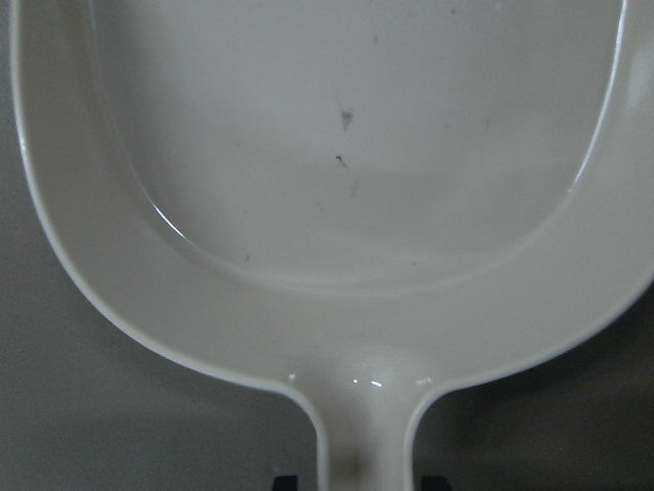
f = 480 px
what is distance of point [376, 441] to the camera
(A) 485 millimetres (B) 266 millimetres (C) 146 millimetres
(C) 146 millimetres

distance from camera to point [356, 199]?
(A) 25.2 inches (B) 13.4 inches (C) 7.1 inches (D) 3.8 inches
(C) 7.1 inches

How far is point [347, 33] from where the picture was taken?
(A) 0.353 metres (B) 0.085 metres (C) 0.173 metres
(C) 0.173 metres

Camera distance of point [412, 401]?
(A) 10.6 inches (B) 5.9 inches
(B) 5.9 inches

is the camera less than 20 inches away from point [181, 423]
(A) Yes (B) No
(A) Yes

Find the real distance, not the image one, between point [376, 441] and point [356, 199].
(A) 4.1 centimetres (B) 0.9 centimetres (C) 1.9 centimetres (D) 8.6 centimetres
(D) 8.6 centimetres

